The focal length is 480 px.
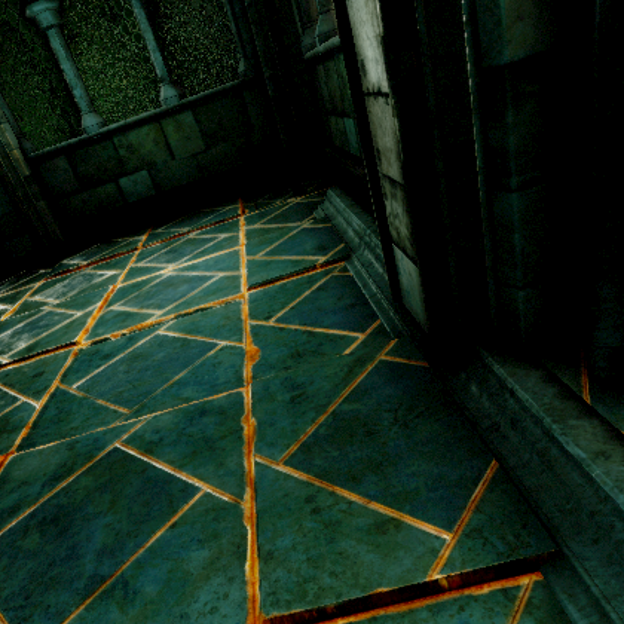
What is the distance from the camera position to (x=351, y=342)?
2138 millimetres

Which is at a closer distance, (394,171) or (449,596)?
(449,596)

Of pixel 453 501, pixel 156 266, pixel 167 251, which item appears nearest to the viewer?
pixel 453 501

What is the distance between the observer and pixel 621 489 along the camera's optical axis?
1.03 m

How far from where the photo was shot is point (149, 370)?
2.45 meters

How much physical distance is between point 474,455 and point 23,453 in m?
1.88

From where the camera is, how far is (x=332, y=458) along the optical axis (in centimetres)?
148

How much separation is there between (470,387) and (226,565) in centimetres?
93

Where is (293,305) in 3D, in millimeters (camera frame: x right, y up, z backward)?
(-113, 27, -2653)

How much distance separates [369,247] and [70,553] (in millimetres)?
2127

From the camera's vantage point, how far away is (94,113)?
17.4ft

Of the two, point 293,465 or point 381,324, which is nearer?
point 293,465

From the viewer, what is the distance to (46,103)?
1474cm

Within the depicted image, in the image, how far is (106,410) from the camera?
2188mm

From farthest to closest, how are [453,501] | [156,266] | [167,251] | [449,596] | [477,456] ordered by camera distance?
[167,251]
[156,266]
[477,456]
[453,501]
[449,596]

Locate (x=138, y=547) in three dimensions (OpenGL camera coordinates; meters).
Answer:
(-0.53, -0.72, -1.37)

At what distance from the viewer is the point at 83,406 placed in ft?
7.49

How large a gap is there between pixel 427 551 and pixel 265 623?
0.42 metres

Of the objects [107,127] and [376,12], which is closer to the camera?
[376,12]

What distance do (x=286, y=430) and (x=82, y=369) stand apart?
164 cm

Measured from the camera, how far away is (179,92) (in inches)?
208

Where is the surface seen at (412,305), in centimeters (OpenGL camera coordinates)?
(40, 2, -200)

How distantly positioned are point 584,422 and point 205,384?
4.95 feet
